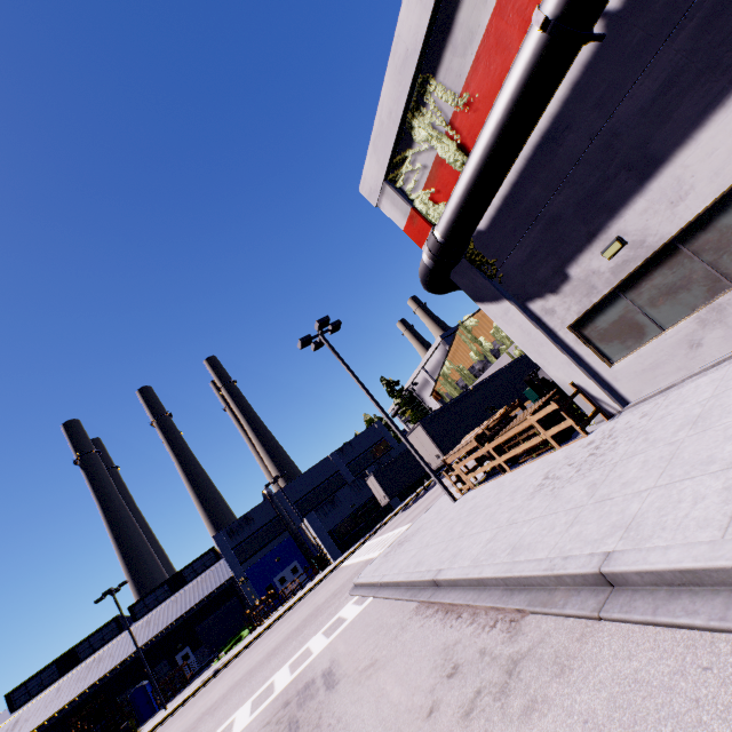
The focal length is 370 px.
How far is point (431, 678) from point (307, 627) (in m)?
13.8

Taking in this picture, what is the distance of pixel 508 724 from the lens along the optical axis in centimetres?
362

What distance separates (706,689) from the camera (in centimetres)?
262

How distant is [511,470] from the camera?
40.4 ft

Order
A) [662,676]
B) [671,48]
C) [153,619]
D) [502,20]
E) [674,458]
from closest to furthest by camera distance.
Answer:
[662,676], [674,458], [671,48], [502,20], [153,619]

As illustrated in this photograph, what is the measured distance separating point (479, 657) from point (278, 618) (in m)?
29.0

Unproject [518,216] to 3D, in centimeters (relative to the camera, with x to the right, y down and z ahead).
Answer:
(402, -393, 962)

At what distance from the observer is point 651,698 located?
9.32ft

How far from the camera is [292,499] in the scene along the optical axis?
44469 mm

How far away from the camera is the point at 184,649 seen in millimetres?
40969

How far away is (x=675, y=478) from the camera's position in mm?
4727

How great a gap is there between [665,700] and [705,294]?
7.80 metres

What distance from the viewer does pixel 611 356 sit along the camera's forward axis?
955 cm

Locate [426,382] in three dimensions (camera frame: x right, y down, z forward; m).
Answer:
(11.98, 3.31, 73.00)

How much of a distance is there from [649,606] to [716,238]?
7.12m

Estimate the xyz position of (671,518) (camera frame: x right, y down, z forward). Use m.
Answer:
(3.40, 1.70, 4.07)

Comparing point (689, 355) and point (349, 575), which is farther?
point (349, 575)

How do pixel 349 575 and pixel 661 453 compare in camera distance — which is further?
pixel 349 575

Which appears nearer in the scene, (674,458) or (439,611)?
(674,458)

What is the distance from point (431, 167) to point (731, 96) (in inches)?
259

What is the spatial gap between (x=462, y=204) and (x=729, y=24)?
195 inches

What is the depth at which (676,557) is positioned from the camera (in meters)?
3.47

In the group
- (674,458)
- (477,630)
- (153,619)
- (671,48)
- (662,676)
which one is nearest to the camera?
(662,676)
